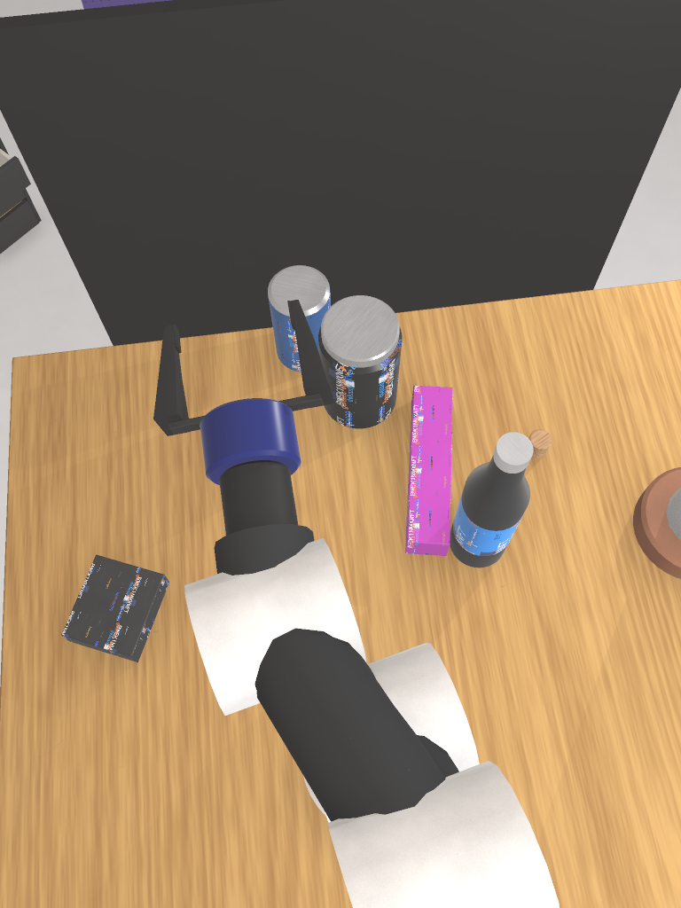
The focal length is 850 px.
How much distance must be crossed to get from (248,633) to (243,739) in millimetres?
254

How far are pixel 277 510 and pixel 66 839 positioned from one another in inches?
15.32

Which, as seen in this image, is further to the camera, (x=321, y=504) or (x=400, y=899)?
(x=321, y=504)

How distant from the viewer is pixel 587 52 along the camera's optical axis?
1154 millimetres

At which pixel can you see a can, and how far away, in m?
[310, 300], 0.890 m

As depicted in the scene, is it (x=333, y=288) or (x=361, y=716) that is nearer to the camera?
(x=361, y=716)

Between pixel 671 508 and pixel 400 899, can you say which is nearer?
pixel 400 899

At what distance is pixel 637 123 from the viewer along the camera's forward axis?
1286 millimetres

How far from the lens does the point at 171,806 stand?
800mm

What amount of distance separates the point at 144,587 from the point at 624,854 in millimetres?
519

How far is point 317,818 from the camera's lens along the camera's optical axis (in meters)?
0.794

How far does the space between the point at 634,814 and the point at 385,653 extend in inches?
10.72

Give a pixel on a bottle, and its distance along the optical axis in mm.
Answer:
(492, 503), 752 mm

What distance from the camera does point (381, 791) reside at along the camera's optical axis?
541 millimetres

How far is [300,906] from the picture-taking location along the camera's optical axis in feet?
2.506

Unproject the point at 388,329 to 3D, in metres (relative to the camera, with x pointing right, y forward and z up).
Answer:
(0.048, 0.843, 0.123)

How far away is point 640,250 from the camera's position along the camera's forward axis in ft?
6.676

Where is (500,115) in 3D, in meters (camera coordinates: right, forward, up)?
(0.232, 1.236, 0.491)

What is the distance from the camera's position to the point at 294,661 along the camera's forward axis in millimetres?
607
